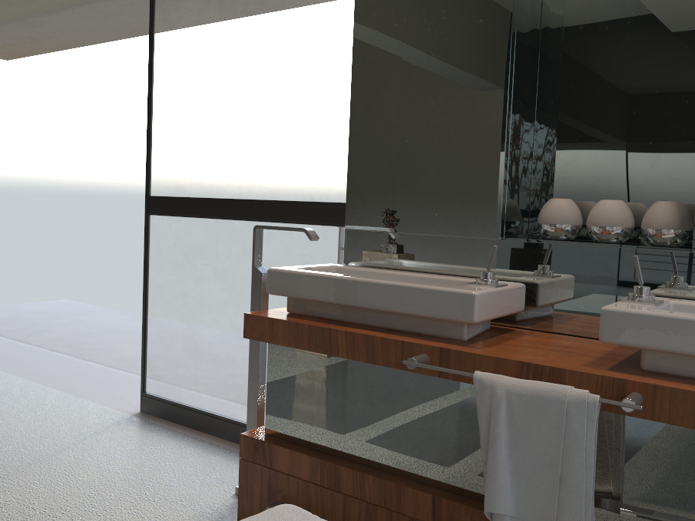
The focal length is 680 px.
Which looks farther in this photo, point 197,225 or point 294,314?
point 197,225

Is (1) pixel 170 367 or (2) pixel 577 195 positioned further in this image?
(1) pixel 170 367

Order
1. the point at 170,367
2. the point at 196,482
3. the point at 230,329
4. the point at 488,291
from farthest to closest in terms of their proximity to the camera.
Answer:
the point at 170,367
the point at 230,329
the point at 196,482
the point at 488,291

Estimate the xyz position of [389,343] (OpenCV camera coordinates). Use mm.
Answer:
(117, 229, 1890)

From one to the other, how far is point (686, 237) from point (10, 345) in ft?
14.5

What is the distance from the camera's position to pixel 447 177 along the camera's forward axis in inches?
89.1

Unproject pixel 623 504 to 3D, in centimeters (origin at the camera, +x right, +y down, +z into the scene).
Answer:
(64, 56, 159)

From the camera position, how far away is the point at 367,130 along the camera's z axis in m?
2.46

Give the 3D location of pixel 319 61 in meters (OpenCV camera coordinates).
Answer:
(-0.22, -1.54, 5.23)

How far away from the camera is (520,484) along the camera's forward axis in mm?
1589

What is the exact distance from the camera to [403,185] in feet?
7.75

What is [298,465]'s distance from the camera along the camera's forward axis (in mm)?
2099

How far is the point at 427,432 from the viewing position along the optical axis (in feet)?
6.19

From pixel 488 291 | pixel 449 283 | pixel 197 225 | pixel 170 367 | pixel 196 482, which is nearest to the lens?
pixel 488 291

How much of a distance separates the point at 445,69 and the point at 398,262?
675 millimetres

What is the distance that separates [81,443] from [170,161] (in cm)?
336

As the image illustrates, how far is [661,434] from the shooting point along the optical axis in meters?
1.54

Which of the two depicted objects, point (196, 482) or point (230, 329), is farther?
point (230, 329)

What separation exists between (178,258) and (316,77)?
1.94m

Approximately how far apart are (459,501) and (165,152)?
487cm

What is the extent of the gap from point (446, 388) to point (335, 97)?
3.70 metres

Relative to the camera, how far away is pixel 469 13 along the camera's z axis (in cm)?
220

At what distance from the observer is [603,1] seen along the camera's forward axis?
7.15 ft
